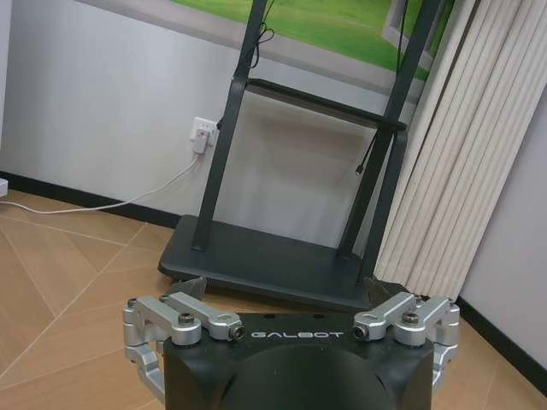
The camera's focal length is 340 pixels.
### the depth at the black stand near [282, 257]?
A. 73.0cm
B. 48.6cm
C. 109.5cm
C

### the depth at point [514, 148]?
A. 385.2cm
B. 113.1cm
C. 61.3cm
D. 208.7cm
B

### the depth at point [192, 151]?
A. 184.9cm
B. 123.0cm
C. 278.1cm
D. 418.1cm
B

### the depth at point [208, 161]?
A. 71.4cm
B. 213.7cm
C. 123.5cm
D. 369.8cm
C

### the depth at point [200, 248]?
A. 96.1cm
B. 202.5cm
A

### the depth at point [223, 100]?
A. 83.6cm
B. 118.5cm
B

